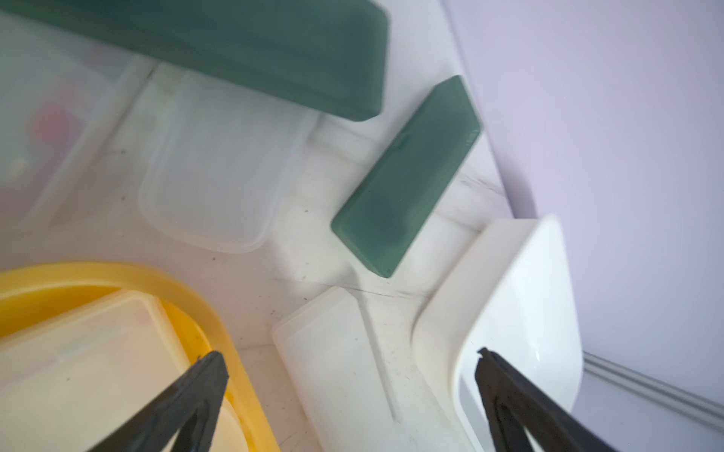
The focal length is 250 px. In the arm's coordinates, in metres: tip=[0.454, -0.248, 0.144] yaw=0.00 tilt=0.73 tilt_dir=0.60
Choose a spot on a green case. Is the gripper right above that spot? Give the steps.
Green case: pixel (378, 222)
Spot straight below the gripper: (262, 283)
Offset right in the picture ≈ 0.090 m
Offset up in the picture ≈ 0.041 m
Picture right, in the arm's axes = (cos(yaw), sin(yaw)) = (cos(0.00), sin(0.00)) = (1.000, 0.000)
Picture up, in the arm's axes = (-sin(yaw), cos(yaw)) = (0.000, 1.000)
Move = offset right × picture right + offset up × picture up = 0.090 × (1.000, 0.000) + 0.041 × (0.000, 1.000) = (0.090, 0.041) m
Goal = tip + move = (0.454, -0.248) + (0.090, 0.041) = (0.544, -0.207) m
Distance to move = √(0.090² + 0.041²) = 0.099 m
Lined up (within 0.02 m)? 0.099 ≥ 0.02, so no
